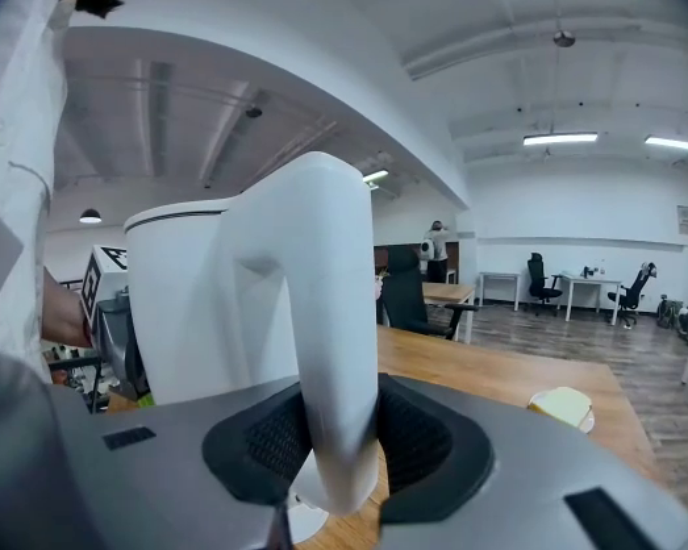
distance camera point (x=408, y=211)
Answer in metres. 4.989 m.
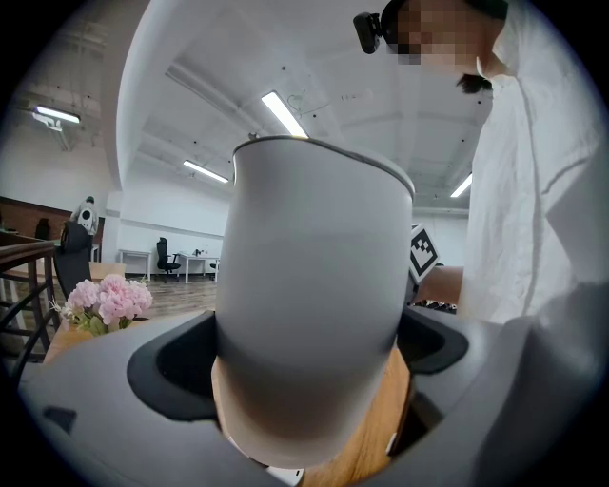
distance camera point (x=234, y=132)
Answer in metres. 2.448 m.
